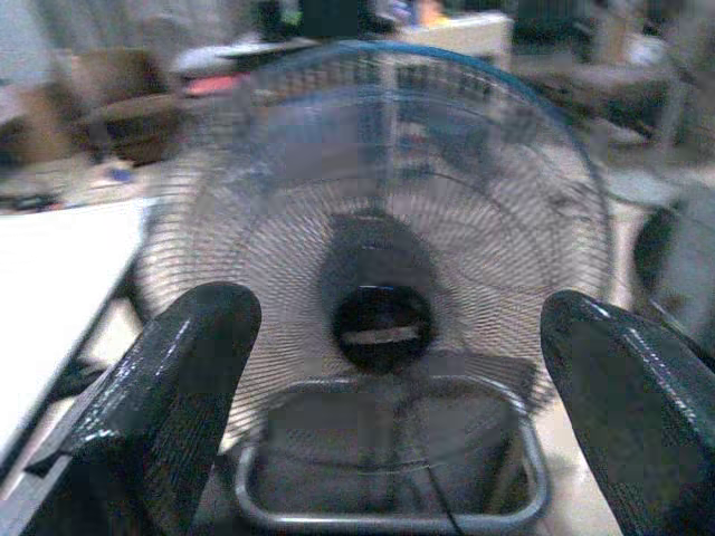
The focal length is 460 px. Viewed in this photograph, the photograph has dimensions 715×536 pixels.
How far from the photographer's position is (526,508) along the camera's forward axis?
520 mm

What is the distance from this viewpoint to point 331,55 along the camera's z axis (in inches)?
11.79

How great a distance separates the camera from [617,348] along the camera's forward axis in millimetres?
78
